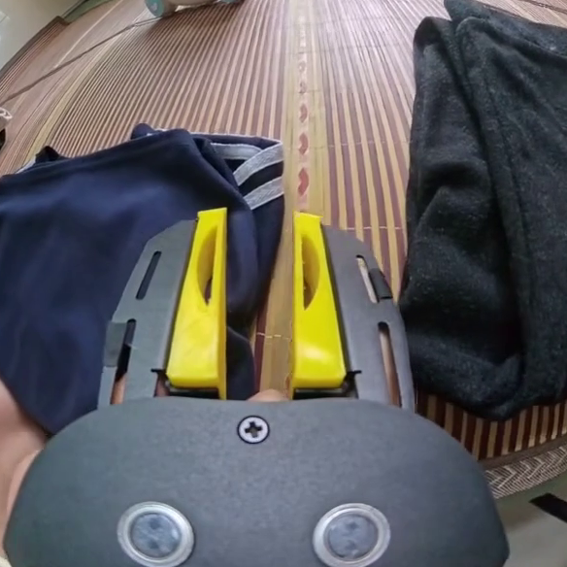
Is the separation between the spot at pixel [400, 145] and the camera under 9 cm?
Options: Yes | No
No
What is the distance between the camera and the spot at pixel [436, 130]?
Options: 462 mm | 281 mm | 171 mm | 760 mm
171 mm
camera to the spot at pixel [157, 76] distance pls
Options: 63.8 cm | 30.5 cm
30.5 cm
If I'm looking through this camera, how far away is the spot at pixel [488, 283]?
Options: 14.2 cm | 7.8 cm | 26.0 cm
14.2 cm
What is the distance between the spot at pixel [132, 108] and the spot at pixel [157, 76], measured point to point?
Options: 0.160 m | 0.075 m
0.075 m
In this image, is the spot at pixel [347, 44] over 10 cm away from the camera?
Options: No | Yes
Yes
